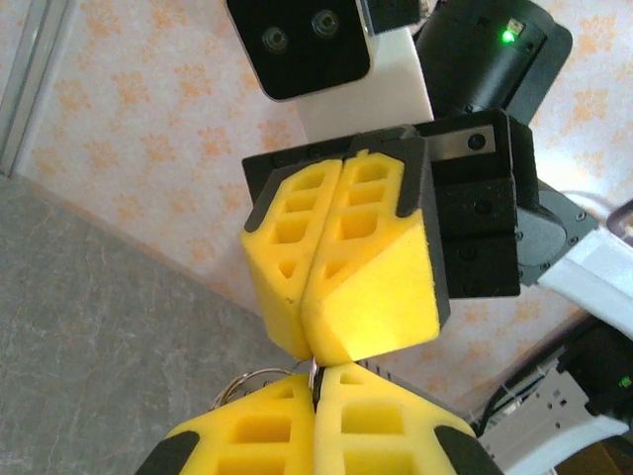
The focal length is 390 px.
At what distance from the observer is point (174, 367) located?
52.2cm

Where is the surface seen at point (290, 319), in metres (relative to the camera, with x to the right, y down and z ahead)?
(-0.005, 0.018, 0.086)

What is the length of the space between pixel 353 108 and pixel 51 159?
66.5 centimetres

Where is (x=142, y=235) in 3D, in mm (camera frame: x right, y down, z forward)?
(-303, -6, 695)

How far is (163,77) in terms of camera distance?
57.2 centimetres

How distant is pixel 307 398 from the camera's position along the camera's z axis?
0.08 meters

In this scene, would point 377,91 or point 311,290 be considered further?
point 377,91

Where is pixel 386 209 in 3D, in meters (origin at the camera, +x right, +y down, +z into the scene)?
(0.019, -0.007, 0.097)

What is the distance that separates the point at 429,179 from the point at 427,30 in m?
0.13

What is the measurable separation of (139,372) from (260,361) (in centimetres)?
19.6

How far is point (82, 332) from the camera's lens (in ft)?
1.58

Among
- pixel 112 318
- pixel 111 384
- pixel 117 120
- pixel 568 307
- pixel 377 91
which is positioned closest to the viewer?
pixel 377 91

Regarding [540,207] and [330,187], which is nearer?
[330,187]

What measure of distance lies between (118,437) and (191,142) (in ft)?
1.37

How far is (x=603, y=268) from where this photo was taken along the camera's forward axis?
0.836ft

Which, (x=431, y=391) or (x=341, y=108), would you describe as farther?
(x=431, y=391)

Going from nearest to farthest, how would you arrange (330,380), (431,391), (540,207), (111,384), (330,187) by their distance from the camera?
(330,380) < (330,187) < (540,207) < (111,384) < (431,391)

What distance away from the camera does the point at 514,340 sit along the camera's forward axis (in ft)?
2.52

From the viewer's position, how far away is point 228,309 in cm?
67.6

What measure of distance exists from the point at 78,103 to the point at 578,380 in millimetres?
745

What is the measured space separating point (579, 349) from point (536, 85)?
0.31 m

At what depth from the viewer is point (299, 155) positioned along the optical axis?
0.493 feet

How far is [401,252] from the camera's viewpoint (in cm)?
8.7
